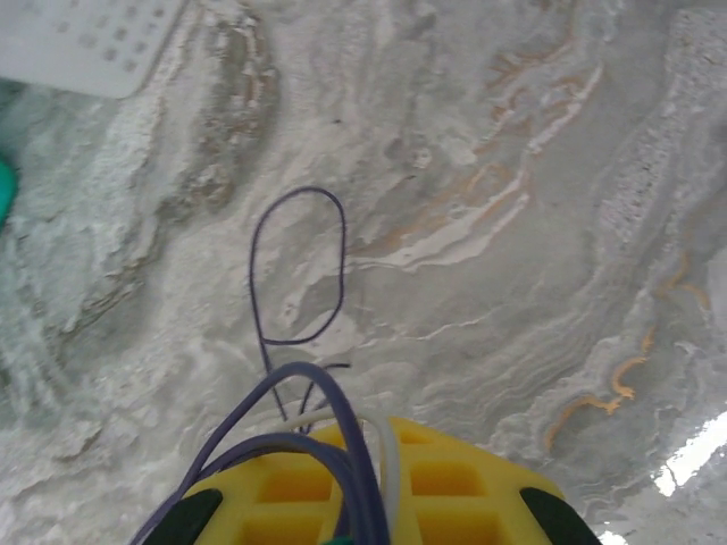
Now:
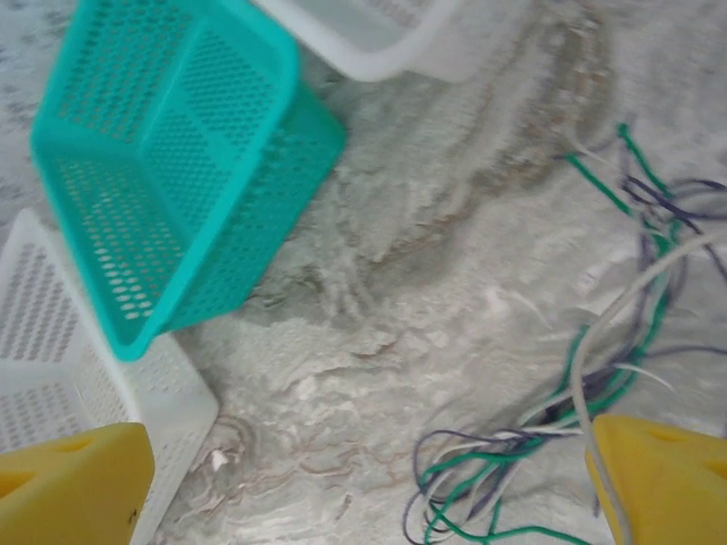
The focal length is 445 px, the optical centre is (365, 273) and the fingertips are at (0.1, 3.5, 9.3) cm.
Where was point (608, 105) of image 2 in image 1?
[278, 106]
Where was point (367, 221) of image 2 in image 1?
[52, 282]
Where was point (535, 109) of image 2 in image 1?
[211, 120]
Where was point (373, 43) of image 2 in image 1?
out of view
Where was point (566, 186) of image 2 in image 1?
[252, 204]
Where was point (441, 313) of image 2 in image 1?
[146, 383]
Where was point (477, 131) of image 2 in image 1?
[156, 152]
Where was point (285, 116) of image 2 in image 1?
out of view
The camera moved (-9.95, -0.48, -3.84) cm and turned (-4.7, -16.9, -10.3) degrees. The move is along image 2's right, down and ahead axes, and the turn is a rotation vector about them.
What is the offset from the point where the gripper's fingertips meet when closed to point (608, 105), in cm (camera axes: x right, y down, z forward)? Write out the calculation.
Match in image 1: (278, 106)
Lens distortion: small
Without the rotation = (278, 106) rotated by (4.7, 16.9, 10.3) degrees = (445, 62)
Parallax in x = 445 - 608 = -163 px
Pixels from centre = 445 - 365 = 80 px
Depth = (focal length × move right - pixels from centre × move ahead) / parallax = (445 × (-9.95) - 80 × (-3.84)) / (-163) = (-4427.75 - (-307.2)) / (-163) = -4120.55 / (-163) = 25.3 cm
Right of the camera ≈ 14.0 cm
Down from the camera ≈ -9.7 cm
Offset = (right, down, depth) - fingertips = (14.0, -9.7, 25.3) - (0.1, 3.5, 9.3) = (13.9, -13.2, 16.0) cm
Between the fingers? no
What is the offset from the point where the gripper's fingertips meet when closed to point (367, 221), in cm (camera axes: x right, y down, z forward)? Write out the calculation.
Match in image 1: (52, 282)
Lens distortion: small
Without the rotation = (52, 282) rotated by (4.7, 16.9, 10.3) degrees = (223, 209)
Parallax in x = 223 - 367 = -144 px
Pixels from centre = 223 - 365 = -142 px
Depth = (focal length × move right - pixels from centre × move ahead) / parallax = (445 × (-9.95) - (-142) × (-3.84)) / (-144) = (-4427.75 - 545.28) / (-144) = -4973.03 / (-144) = 34.5 cm
Right of the camera = (x - centre x) × depth / focal length = (367 - 365) × 34.5 / 445 = 0.2 cm
Down from the camera = (y - centre y) × depth / focal length = (221 - 273) × 34.5 / 445 = -4.0 cm
Offset = (right, down, depth) - fingertips = (0.2, -4.0, 34.5) - (0.1, 3.5, 9.3) = (0.1, -7.5, 25.2) cm
Between the fingers? no
